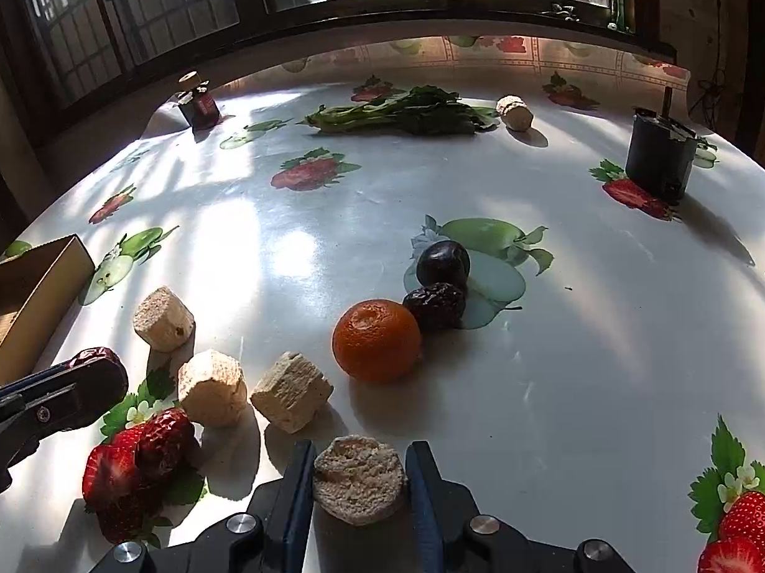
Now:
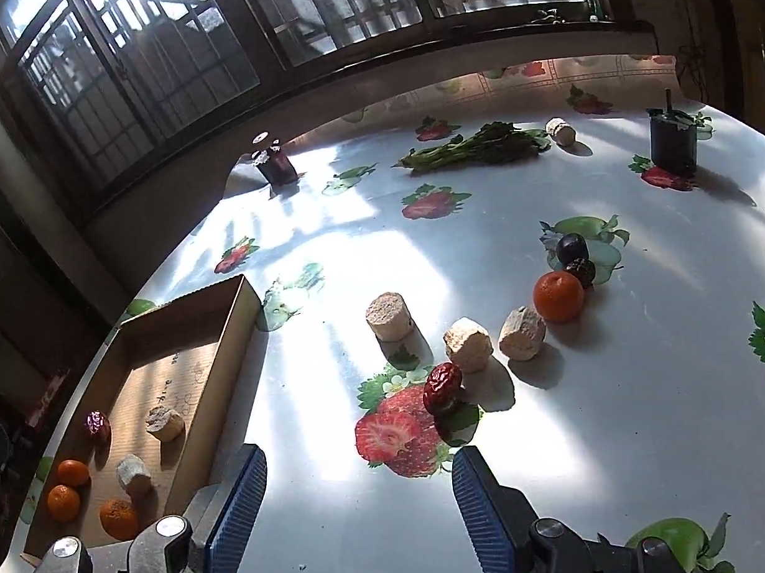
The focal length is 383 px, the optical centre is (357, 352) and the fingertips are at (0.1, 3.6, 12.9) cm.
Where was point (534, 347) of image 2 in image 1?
[298, 418]
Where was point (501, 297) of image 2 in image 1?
[312, 315]
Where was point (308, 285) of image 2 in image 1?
[137, 254]
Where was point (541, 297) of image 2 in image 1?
[340, 340]
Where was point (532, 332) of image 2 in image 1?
[294, 398]
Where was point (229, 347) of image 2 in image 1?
[30, 321]
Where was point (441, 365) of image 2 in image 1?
[166, 412]
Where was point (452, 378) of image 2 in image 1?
[172, 432]
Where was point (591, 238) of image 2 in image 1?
[489, 252]
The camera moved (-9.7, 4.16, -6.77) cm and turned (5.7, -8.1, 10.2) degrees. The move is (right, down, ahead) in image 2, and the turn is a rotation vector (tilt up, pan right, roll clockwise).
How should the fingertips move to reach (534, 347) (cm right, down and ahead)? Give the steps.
Match in image 1: (298, 418)
Lens distortion: too large to triangulate
Estimated depth ≈ 19.8 cm
Right of the camera ≈ 9.9 cm
Down from the camera ≈ -0.3 cm
Offset = (right, down, depth) - fingertips = (9.9, -0.3, 19.8) - (0.1, 3.6, 12.9) = (9.8, -3.9, 6.9) cm
Is that point where the fingertips would close? no
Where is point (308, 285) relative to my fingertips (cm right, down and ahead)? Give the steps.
Match in image 1: (137, 254)
Lens distortion: too large to triangulate
Estimated depth ≈ 35.3 cm
Right of the camera ≈ -4.6 cm
Down from the camera ≈ -6.3 cm
Offset = (right, down, depth) - fingertips = (-4.6, -6.3, 35.3) - (0.1, 3.6, 12.9) = (-4.7, -9.9, 22.4) cm
Is that point where the fingertips would close? no
